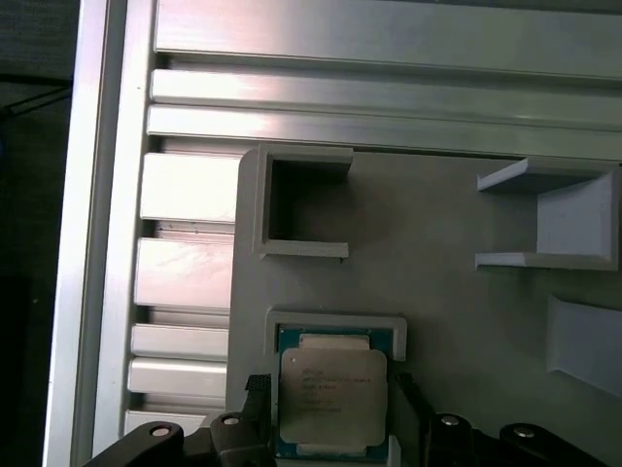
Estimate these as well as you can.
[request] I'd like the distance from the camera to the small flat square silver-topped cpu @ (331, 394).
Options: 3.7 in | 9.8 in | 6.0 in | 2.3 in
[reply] 6.0 in
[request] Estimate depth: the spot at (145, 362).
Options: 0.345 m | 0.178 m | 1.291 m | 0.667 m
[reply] 0.178 m
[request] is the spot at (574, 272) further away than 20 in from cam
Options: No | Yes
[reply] No
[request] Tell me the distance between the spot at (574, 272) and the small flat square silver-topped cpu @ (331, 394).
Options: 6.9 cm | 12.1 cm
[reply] 12.1 cm
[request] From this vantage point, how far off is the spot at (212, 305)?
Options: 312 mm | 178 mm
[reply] 178 mm
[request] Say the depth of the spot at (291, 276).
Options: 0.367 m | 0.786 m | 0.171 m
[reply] 0.171 m
